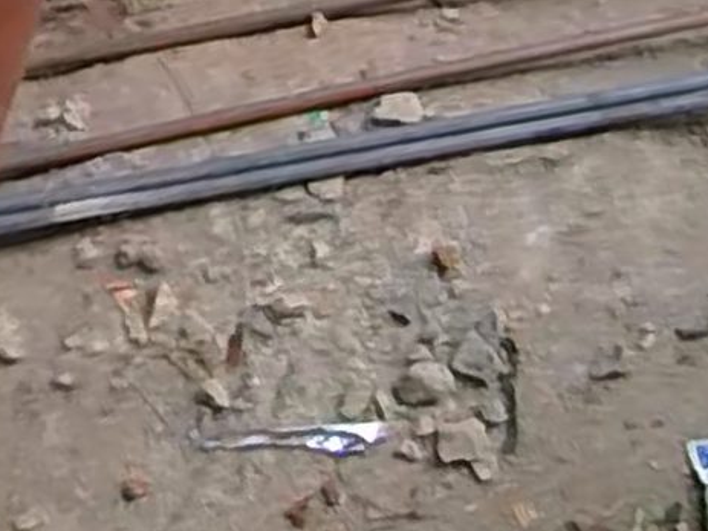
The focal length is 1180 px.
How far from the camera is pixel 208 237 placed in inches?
22.19

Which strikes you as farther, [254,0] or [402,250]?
[254,0]

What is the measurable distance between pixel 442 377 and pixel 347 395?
0.044 meters

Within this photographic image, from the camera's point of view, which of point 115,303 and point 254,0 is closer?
point 115,303

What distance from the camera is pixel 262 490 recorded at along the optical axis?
53.1cm

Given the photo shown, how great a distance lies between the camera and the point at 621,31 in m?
0.584

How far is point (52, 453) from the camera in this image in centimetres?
54.3

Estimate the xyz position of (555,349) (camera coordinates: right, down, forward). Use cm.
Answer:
(9.2, 3.9, 53.9)

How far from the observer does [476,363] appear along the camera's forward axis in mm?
533

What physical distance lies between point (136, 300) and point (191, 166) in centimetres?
6.8

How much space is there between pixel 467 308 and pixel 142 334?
0.491ft

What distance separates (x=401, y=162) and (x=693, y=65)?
15.5 centimetres

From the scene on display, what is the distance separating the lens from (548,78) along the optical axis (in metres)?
0.569

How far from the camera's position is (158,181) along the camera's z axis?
568mm

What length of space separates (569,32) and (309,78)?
0.428 ft

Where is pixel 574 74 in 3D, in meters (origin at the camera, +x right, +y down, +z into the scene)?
(0.107, -0.093, 0.568)

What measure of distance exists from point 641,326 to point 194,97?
24.3 centimetres

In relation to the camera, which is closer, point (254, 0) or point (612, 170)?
point (612, 170)

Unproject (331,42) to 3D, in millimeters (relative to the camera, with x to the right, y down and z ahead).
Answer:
(-11, -112, 593)

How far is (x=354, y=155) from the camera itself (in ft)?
1.852

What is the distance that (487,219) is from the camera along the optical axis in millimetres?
551
